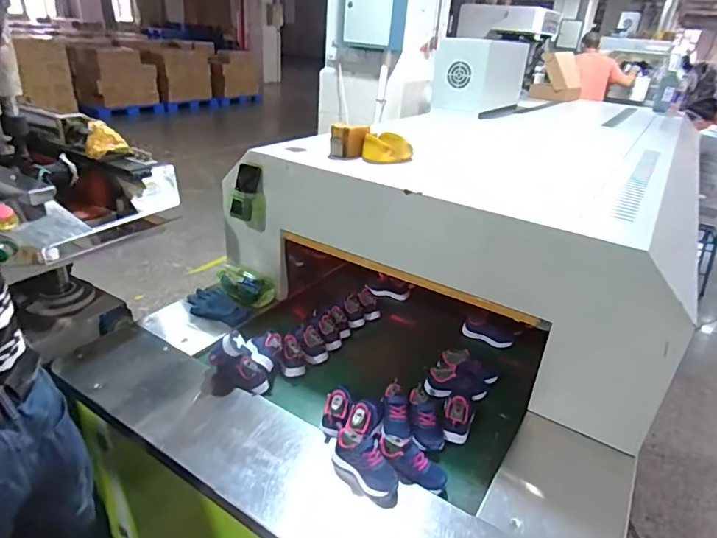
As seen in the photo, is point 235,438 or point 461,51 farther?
point 461,51

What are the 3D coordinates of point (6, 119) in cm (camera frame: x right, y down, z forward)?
(-92.9, -39.4, 124.8)

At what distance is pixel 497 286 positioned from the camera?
1.135 metres

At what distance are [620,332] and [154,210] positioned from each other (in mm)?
1173

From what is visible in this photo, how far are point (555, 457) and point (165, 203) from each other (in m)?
1.159

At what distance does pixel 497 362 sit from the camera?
4.296 ft

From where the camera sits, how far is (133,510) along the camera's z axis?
1.456m

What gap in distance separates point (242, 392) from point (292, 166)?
0.624m

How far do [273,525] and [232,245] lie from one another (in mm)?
909

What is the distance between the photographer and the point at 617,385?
3.406 ft

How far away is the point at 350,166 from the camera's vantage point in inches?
52.19

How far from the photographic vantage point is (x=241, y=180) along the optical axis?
141.2 cm

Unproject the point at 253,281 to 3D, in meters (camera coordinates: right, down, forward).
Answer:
(-0.329, 0.038, 1.481)

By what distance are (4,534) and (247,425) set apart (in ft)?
1.449

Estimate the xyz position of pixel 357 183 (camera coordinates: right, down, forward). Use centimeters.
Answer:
(-0.3, -23.4, 128.8)

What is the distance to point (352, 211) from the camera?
133.9 cm

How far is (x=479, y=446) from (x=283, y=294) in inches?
30.22

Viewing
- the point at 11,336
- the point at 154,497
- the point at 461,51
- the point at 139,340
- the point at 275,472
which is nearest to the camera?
the point at 11,336

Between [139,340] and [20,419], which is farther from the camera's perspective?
[139,340]

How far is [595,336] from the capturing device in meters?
1.056

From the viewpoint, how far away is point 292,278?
1731 mm

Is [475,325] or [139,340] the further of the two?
[475,325]

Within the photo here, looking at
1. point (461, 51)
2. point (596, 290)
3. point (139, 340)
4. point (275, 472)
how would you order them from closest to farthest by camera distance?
point (275, 472) → point (596, 290) → point (139, 340) → point (461, 51)
